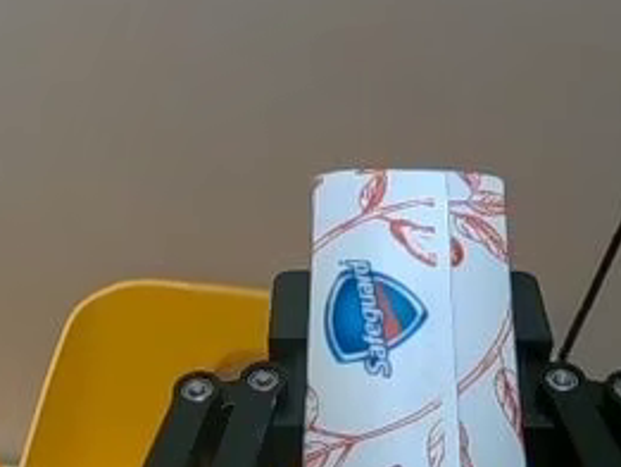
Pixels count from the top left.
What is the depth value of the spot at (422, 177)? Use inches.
6.3 inches
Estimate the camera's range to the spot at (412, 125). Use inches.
13.4 inches
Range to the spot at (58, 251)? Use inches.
14.6 inches
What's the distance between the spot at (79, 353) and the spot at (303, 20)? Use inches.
6.1 inches
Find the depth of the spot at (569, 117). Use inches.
13.4 inches
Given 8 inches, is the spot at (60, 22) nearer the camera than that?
no
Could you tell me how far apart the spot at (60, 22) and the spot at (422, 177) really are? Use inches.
7.6 inches
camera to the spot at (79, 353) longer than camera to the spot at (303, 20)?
yes
